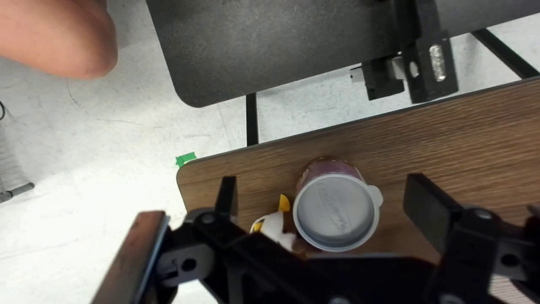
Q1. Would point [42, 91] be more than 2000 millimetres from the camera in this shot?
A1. no

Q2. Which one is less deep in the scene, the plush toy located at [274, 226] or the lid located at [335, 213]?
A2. the lid

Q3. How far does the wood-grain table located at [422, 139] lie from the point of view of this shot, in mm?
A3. roughly 286 millimetres

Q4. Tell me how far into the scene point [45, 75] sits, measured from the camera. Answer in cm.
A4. roughly 106.7 centimetres

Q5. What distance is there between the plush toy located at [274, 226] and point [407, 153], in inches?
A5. roughly 5.6 inches

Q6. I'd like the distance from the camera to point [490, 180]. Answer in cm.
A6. roughly 28.8 centimetres

